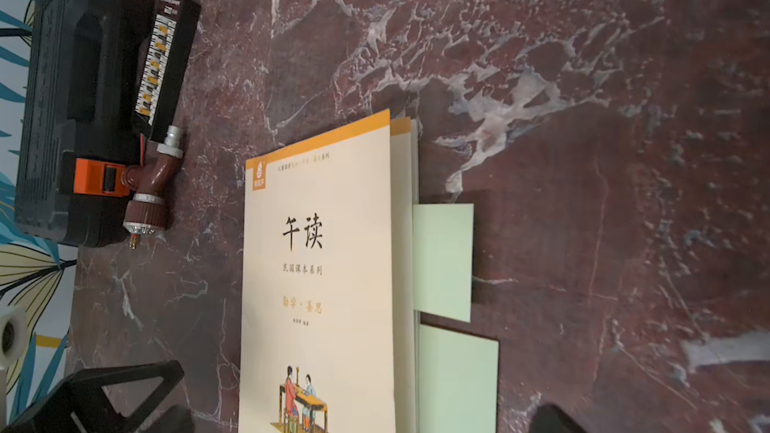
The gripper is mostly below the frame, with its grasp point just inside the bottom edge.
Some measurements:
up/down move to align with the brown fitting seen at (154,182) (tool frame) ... 59 mm down
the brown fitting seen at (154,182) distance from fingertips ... 362 mm
